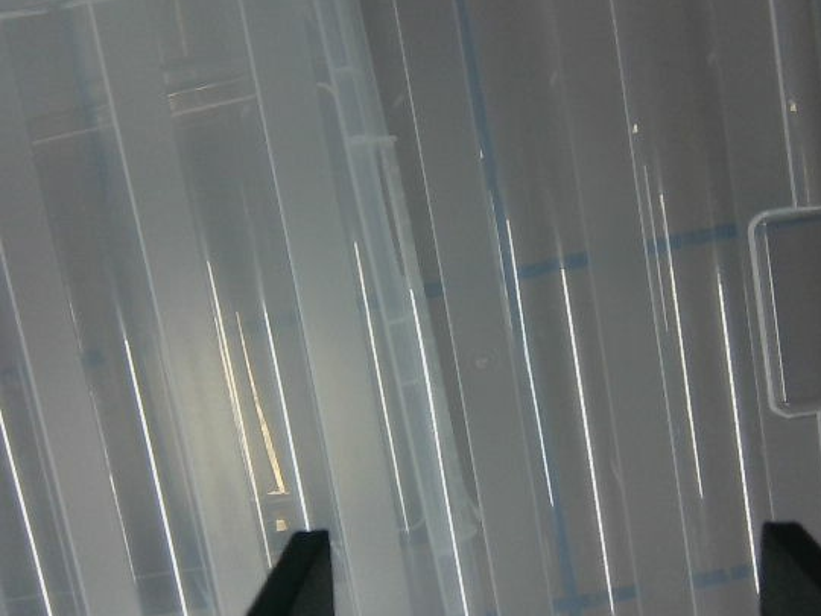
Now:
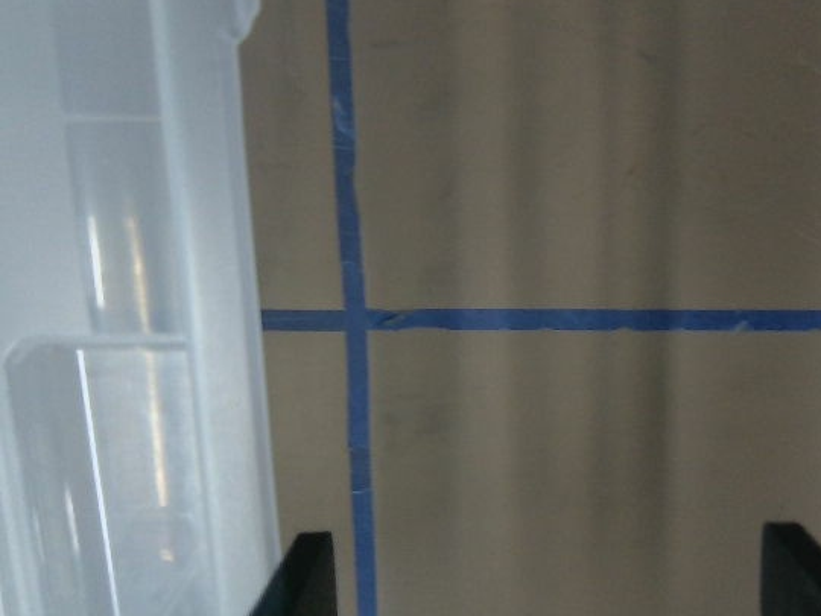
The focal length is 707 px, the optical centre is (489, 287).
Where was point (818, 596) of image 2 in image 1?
on the gripper
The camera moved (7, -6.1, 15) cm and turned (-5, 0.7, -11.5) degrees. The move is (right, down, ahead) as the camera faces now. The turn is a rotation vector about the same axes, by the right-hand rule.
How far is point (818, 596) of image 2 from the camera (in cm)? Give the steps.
Match in image 1: it moves with the camera, so can't triangulate
Estimated depth ≈ 11.7 cm
